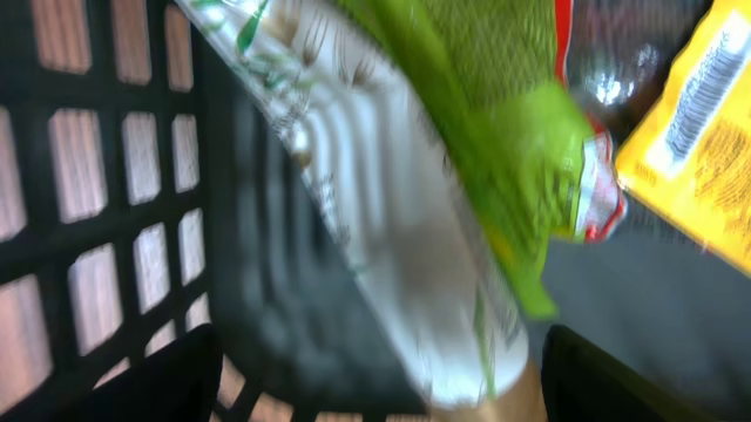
**Question:** If the packet at (684, 157) gets towed away from the middle of the image, which side goes last, left or right?
**Answer:** Left

**Question:** Would the right arm have the shorter reach to the packet at (684, 157), if arms stood at the photo's left and right edges?
**Answer:** Yes

